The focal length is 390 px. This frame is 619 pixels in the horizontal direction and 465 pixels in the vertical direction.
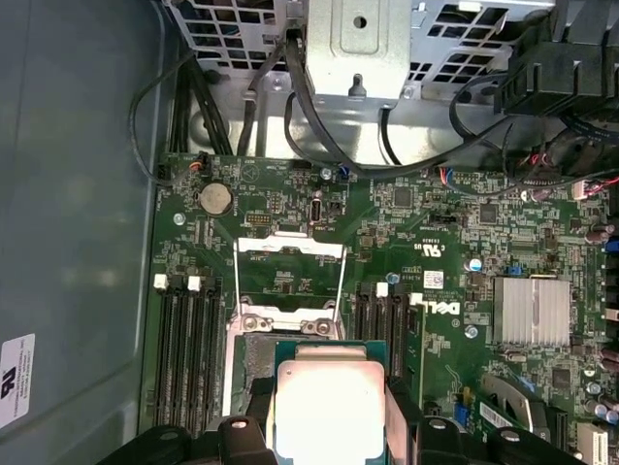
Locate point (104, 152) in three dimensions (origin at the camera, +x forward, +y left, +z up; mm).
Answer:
(189, 102, 39)

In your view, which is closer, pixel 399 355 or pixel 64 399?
pixel 64 399

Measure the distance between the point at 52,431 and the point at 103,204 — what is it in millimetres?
103

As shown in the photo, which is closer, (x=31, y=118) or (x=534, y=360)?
(x=31, y=118)

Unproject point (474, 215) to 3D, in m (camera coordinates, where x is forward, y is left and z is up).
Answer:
(0.257, -0.110, 0.012)

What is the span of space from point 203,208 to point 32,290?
0.12 m

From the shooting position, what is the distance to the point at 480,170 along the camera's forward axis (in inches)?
10.57

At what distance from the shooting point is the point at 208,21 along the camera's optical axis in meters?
0.21

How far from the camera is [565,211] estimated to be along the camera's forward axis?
10.19 inches

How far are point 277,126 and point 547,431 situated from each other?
0.770ft

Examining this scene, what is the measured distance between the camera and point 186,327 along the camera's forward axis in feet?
0.80

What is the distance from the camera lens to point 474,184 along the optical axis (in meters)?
0.26

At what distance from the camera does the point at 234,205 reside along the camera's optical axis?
0.829 feet

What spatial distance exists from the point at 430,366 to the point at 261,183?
162 millimetres

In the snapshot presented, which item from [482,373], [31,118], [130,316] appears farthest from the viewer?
[482,373]

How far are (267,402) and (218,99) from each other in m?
0.22

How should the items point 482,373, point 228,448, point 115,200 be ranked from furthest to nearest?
point 482,373, point 115,200, point 228,448

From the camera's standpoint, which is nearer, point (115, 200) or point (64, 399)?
point (64, 399)

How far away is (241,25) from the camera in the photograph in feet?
0.71

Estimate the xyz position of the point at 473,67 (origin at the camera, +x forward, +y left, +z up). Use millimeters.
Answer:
(247, -106, 106)

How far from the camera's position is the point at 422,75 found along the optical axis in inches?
10.24

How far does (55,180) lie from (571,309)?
302 mm

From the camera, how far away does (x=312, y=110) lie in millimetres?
192
